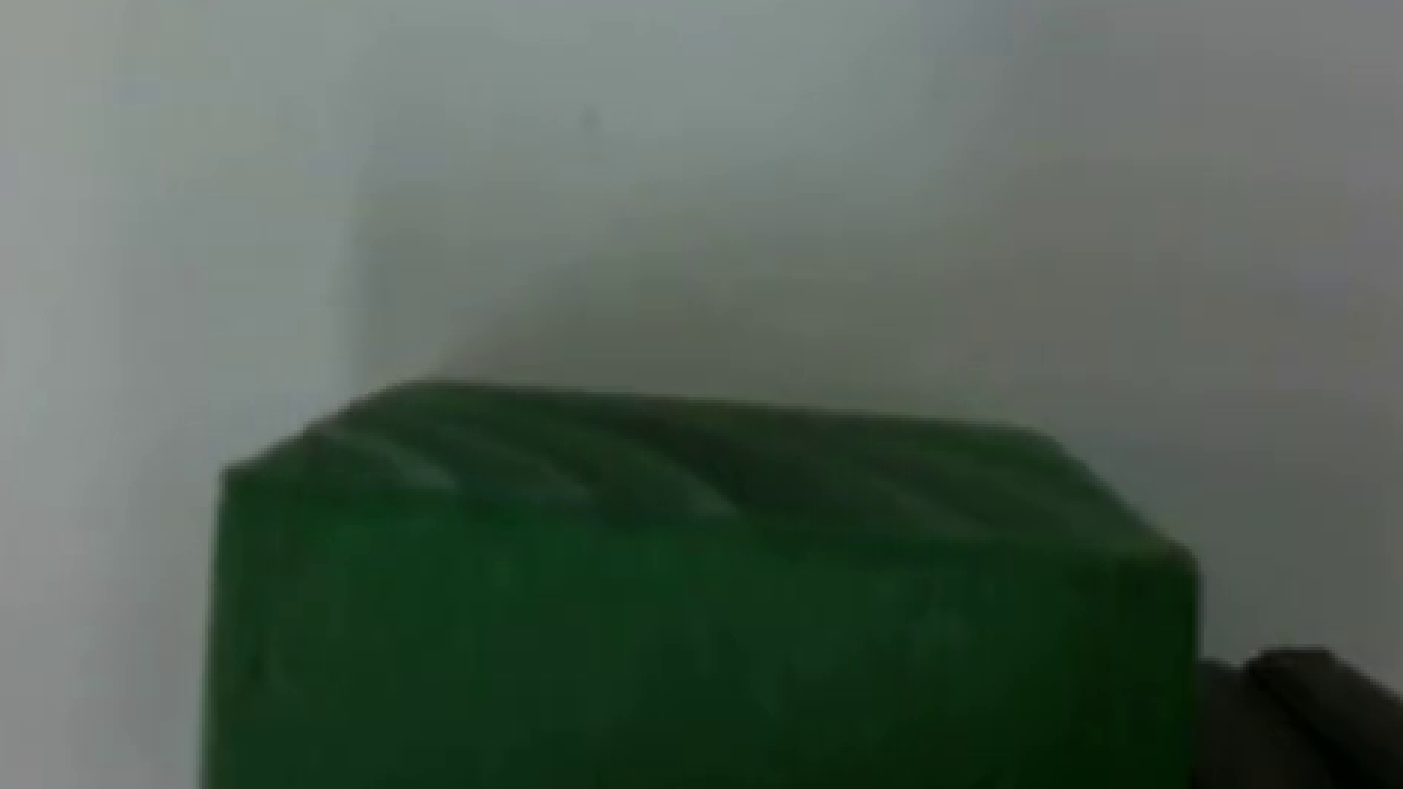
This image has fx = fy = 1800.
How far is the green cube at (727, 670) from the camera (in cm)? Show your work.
Actual size ≈ 5.0 cm
Edge pixels: (212, 670), (1193, 670)
Apparent size = 1193 − 212 = 981 px
Depth = focal length × actual size / apparent size = 1800 × 5.0 / 981 = 9.2 cm
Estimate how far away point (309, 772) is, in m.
0.10
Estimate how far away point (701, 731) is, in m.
0.09
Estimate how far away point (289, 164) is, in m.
0.14
